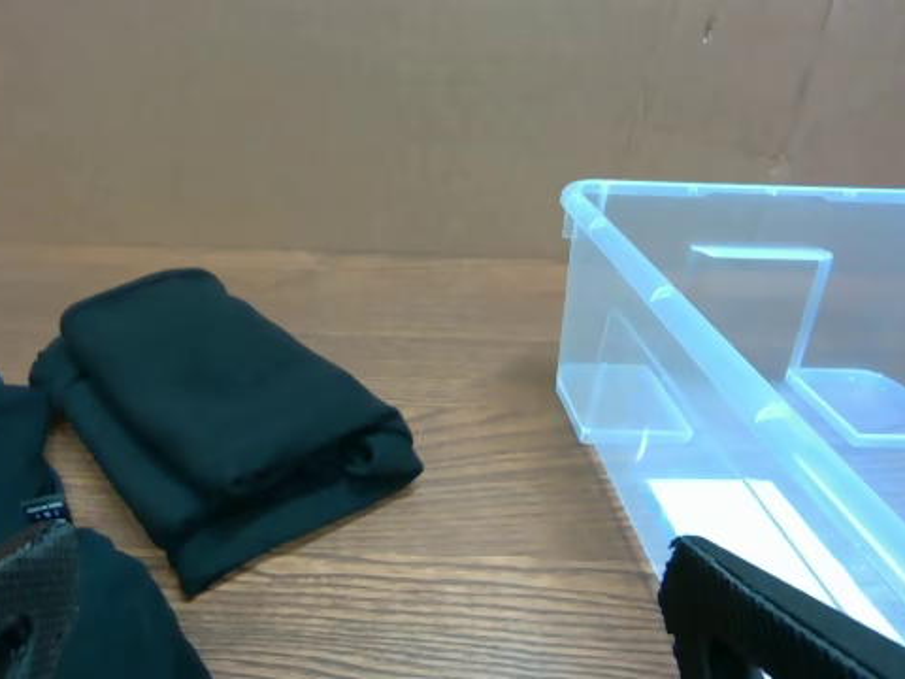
Which direction, right or left, would a robot push the container @ [766, 347] to get it to the black cloth @ [246, 444]?
left

Is the width of the black cloth @ [246, 444] shorter than 8 in? Write 1 for yes and 0 for no.
1

If a person carried the black cloth @ [246, 444] to the container @ [766, 347], would they be moving it farther from the camera or closer to the camera?
farther

